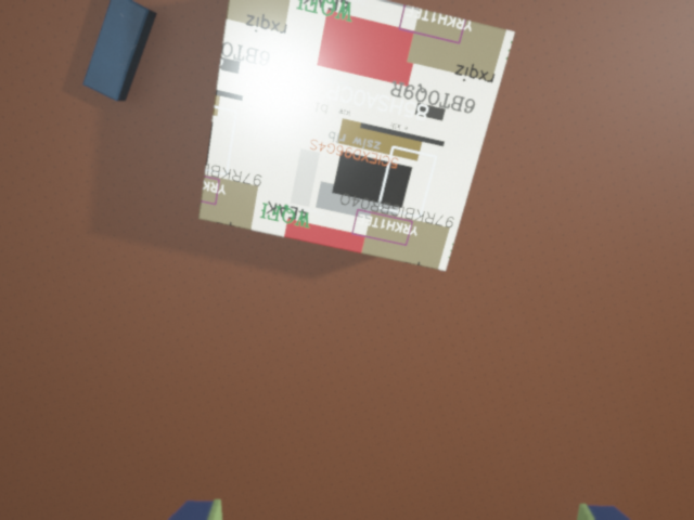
Operator: Depth to the block at pixel (119, 49), please. Measure in millimetres. A rough figure will do. Tell me briefly.
Robot: The camera is 333 mm from the block at pixel (119, 49).
Operator: Checking: how far is the box at pixel (350, 124) from my camera right now (millimetres)? A rough figure will do. Tell me briefly.
Robot: Roughly 291 mm from the viewpoint.
Operator: At what distance from the camera does the spot at pixel (88, 312) appear (millimetres)? A rough figure will do. Tell me briefly.
Robot: The camera is 404 mm from the spot at pixel (88, 312).
Operator: What's the depth to the spot at pixel (562, 374) (millimetres)? A rough figure will do. Tell me briefly.
Robot: The camera is 419 mm from the spot at pixel (562, 374).
Operator: What depth would a depth sensor at the camera report for the spot at pixel (556, 458) (millimetres)? A rough figure will do. Tell me briefly.
Robot: 443 mm, roughly.
Operator: Could you check which is nearer to the camera, the spot at pixel (115, 451) or the spot at pixel (164, 216)? Tell me briefly.
Robot: The spot at pixel (164, 216), I think.
